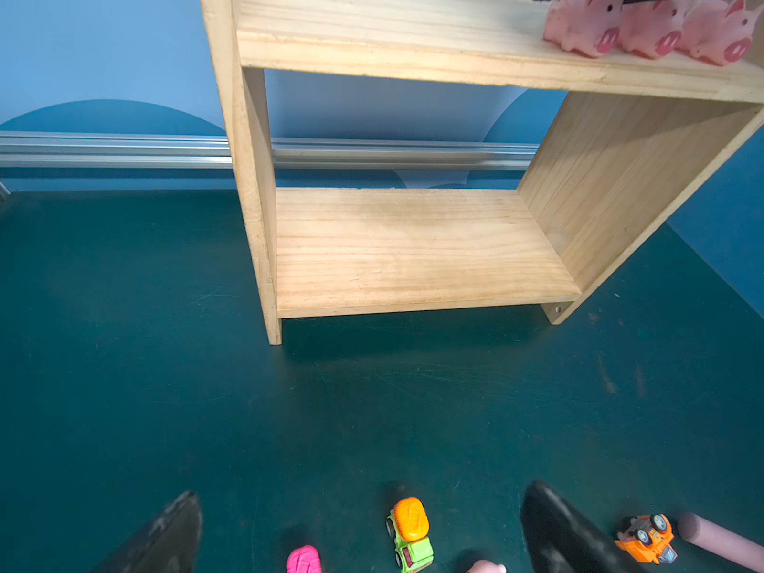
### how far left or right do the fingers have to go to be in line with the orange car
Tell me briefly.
Should be 270 mm to the right.

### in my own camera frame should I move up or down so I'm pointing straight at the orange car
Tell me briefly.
Go down to aim at the orange car.

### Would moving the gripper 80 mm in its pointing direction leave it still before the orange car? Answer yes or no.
Yes

